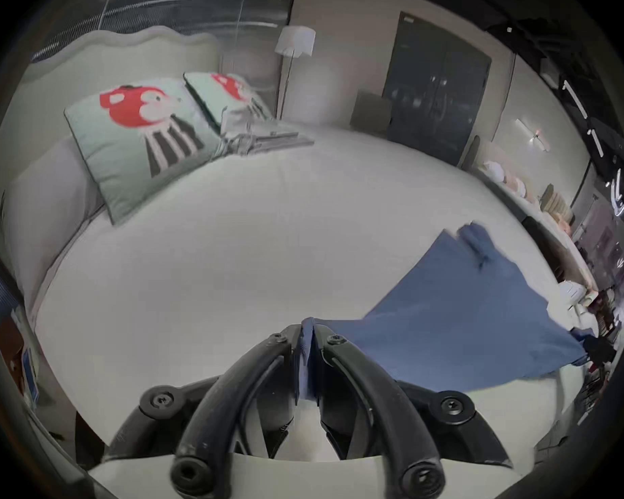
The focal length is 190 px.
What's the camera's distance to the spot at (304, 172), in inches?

Approximately 18.7 in

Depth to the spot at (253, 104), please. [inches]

Approximately 27.8 in

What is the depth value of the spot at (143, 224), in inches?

Approximately 10.5 in

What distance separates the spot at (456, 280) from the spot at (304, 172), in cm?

Approximately 42.4 cm

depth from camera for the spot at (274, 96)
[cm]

Approximately 187.2 cm

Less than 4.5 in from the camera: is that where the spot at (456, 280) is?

No

